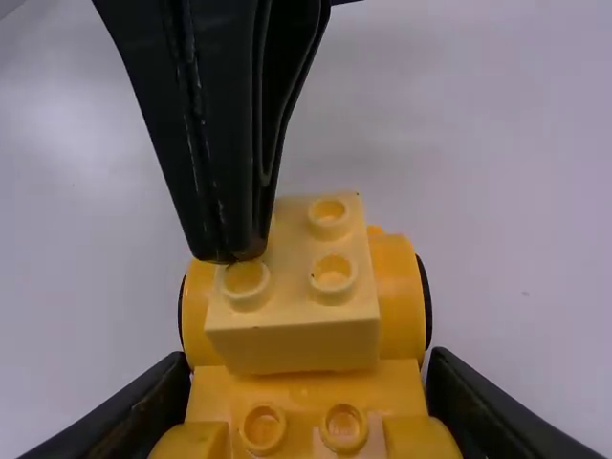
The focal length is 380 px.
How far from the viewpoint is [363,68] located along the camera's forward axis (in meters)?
0.21

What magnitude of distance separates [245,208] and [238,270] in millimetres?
17

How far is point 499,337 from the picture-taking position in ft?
0.35

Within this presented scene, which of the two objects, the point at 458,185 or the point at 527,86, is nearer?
the point at 458,185

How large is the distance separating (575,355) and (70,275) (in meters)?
0.16

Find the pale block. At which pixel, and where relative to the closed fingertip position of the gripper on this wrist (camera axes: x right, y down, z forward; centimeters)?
[297,334], offset (-0.2, -1.6, -2.3)

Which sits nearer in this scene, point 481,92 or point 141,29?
point 141,29

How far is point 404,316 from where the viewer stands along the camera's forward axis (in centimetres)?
8.5

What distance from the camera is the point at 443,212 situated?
138 millimetres

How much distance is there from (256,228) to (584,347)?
0.10 m

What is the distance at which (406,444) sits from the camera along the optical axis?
0.217 feet

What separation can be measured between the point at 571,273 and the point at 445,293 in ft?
0.13

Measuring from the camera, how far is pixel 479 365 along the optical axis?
0.10 meters

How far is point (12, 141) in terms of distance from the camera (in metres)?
0.20

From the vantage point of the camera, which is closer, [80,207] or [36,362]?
[36,362]

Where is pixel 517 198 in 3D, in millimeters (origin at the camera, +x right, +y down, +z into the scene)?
(79, -13, 139)

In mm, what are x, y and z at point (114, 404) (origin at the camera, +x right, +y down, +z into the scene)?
(-34, 31, 66)

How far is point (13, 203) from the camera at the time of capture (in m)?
0.16
